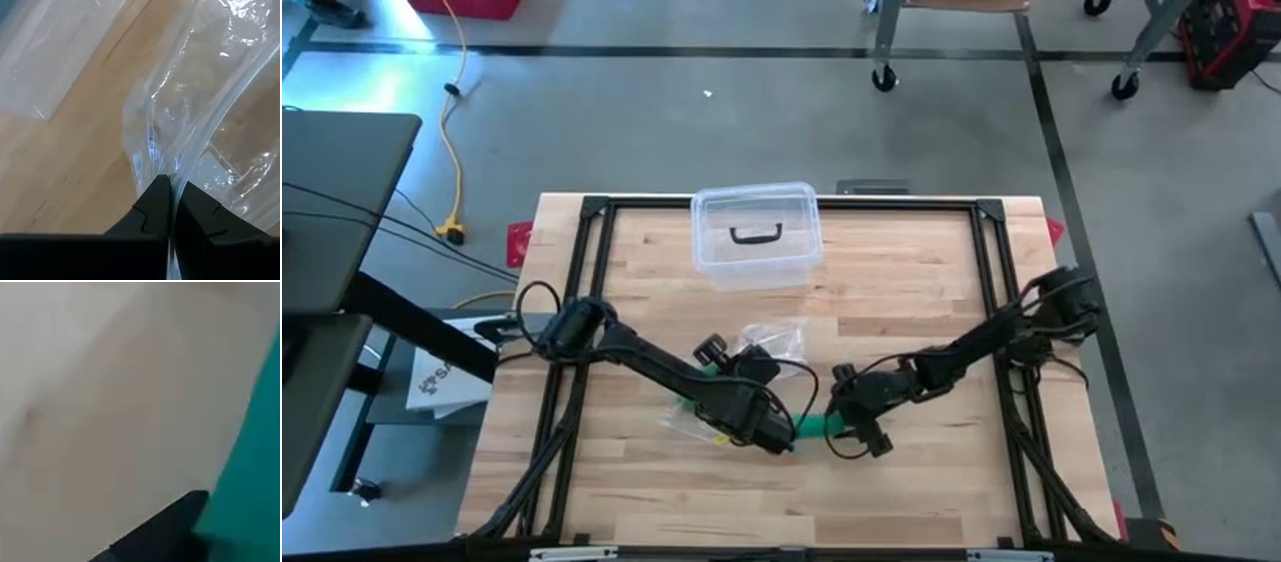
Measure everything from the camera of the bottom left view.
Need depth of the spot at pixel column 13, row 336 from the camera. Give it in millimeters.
151
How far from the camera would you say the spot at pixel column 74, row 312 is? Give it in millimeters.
152
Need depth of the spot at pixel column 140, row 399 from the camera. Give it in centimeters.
13.2
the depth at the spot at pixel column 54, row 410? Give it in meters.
0.135
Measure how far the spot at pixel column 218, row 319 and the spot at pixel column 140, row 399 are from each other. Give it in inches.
1.4
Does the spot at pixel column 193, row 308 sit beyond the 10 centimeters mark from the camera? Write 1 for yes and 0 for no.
1
